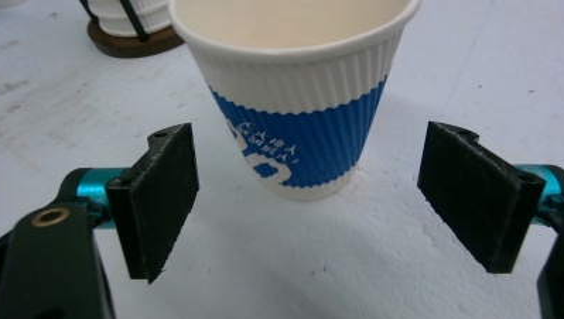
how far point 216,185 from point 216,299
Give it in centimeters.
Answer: 5.7 centimeters
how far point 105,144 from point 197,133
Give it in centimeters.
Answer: 5.8 centimeters
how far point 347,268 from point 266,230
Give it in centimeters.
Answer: 4.0 centimeters
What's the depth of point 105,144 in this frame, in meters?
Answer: 0.189 meters
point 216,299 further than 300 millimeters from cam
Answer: nope
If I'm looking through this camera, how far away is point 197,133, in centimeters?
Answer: 18.7 centimeters
